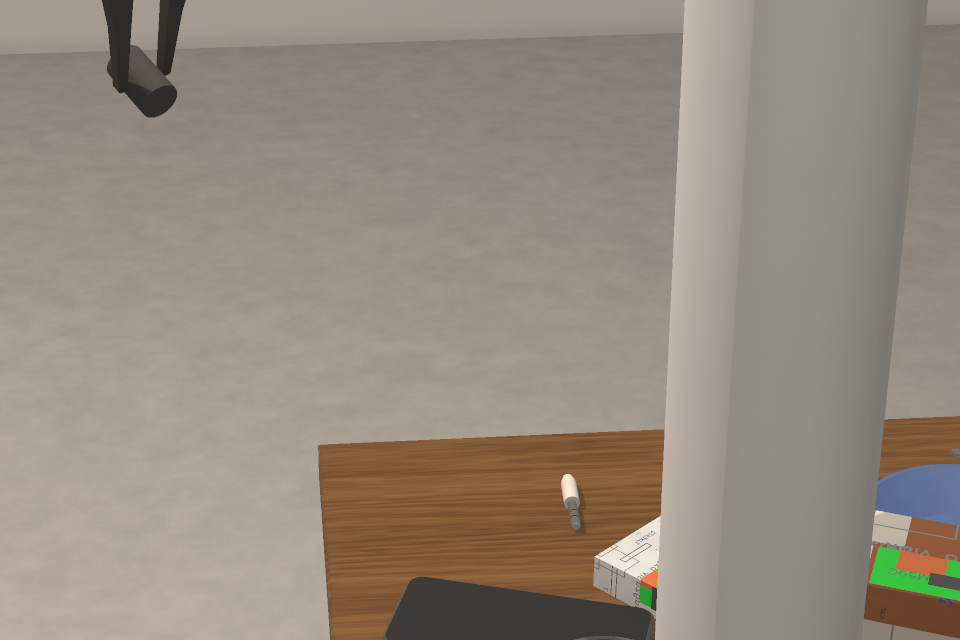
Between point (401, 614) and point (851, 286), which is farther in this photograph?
point (401, 614)

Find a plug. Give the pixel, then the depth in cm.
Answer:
(571, 499), 124.0 cm

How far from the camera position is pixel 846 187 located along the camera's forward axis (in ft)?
1.49

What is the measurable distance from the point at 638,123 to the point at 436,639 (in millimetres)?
2774

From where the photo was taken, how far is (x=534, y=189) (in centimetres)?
344.5

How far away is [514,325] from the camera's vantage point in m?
2.92

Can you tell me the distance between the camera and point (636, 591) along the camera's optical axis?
113.4 centimetres

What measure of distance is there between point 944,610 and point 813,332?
0.35 meters

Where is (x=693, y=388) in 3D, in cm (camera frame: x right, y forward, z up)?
(5.8, 49.0, -1.9)

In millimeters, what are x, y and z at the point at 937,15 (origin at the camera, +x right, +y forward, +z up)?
(1116, 4427, 743)

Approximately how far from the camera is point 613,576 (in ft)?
3.76

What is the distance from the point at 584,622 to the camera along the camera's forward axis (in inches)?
43.83

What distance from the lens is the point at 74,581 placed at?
226.4 cm

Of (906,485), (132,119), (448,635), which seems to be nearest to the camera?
(448,635)

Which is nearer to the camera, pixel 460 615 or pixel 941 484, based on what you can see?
pixel 460 615

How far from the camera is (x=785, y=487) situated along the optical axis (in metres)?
0.49

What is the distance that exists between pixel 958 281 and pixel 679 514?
2704 mm

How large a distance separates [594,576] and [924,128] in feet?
9.23
